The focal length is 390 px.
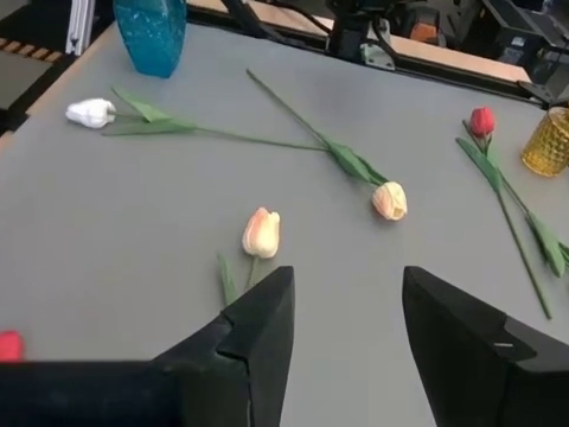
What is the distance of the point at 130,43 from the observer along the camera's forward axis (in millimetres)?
485

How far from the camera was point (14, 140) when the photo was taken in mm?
415

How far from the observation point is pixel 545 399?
1.89 inches

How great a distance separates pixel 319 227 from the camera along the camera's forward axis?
39.8 cm

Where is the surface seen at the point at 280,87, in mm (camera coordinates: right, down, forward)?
(-5, -182, 553)

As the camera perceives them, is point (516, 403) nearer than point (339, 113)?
Yes

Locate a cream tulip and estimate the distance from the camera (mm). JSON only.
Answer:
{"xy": [263, 233], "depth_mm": 351}

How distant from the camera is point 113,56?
21.20 inches

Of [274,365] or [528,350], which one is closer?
[528,350]

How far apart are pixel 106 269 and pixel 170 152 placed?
15.6 cm

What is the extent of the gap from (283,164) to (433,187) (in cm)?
18.8

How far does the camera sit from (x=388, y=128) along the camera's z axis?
1.733 feet

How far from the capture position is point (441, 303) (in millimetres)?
79

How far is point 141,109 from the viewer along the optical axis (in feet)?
1.45

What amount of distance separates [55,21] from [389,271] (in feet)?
7.94

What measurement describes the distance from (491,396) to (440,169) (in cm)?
47.1

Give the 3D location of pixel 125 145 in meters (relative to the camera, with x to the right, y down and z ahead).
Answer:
(-0.174, -0.075, 0.433)

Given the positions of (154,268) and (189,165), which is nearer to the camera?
(154,268)
